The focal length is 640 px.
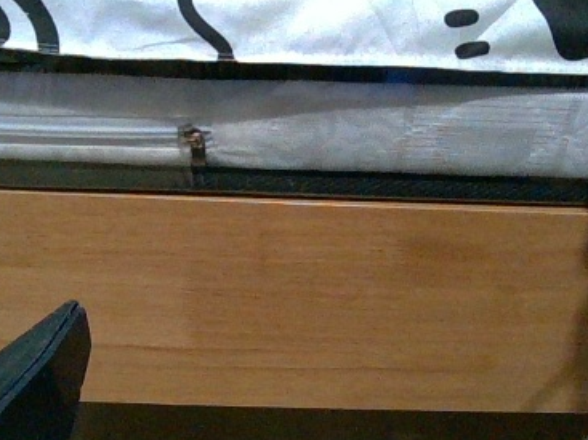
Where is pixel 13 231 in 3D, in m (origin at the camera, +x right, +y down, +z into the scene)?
(-0.126, 0.005, 0.284)

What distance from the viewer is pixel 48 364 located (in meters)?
0.083

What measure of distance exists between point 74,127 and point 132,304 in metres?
0.093

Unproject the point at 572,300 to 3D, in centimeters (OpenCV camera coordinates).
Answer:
(13.9, 4.0, 32.1)

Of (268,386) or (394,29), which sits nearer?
(394,29)

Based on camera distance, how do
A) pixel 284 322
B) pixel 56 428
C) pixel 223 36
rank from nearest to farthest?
pixel 56 428, pixel 223 36, pixel 284 322

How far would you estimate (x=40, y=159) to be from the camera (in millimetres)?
270

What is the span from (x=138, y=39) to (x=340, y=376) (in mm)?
199

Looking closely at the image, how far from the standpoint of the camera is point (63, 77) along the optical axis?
0.255 metres

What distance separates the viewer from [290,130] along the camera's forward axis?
0.272m

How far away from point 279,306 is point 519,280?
11.7 centimetres

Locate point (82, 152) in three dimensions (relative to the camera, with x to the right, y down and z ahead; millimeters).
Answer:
(-90, -29, 271)

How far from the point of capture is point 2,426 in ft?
0.243

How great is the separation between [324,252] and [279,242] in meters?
0.022

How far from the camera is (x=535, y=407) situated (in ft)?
1.183

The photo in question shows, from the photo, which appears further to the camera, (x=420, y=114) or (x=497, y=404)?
(x=497, y=404)

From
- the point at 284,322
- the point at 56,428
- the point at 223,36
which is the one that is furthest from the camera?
the point at 284,322

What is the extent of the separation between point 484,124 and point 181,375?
0.197 m

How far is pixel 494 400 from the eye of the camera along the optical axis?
358 millimetres

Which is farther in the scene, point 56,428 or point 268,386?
point 268,386

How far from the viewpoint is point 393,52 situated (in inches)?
10.07

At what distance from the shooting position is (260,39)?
0.250 meters

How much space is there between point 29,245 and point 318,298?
13.6cm
